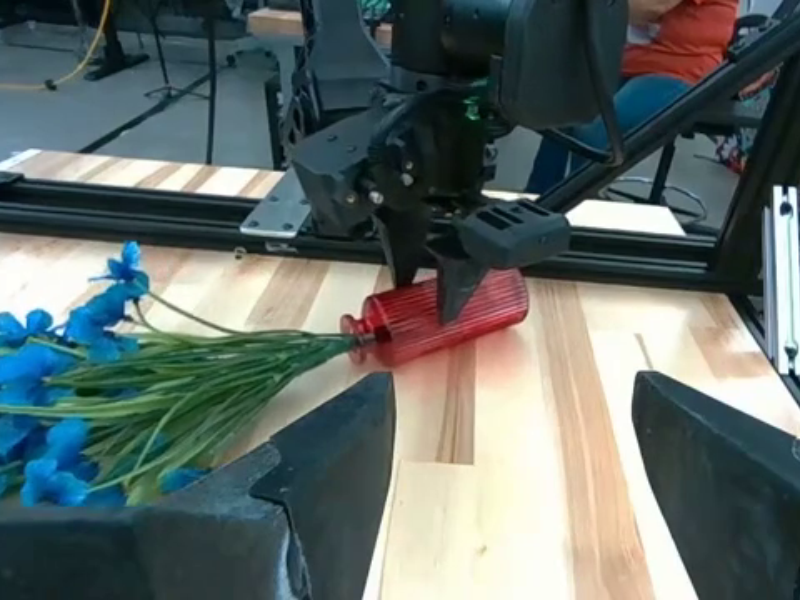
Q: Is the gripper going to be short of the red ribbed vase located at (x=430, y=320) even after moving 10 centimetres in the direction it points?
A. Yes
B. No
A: A.
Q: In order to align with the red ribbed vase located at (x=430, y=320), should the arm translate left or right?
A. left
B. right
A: A.
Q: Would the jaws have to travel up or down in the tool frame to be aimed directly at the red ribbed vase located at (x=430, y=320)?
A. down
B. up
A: A.
